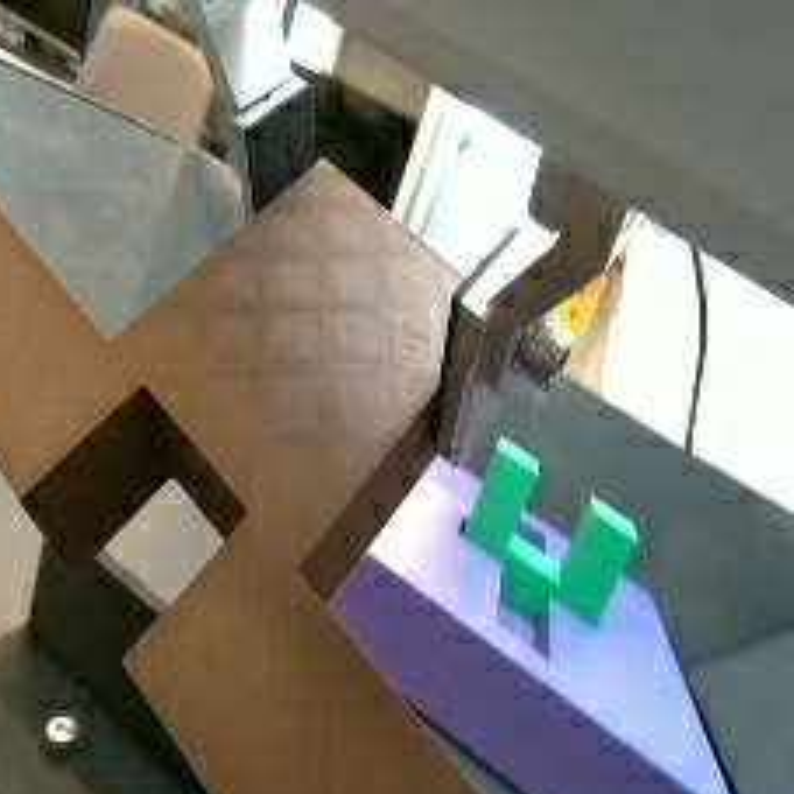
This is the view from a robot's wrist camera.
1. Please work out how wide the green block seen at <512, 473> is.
Approx. 1.2 in
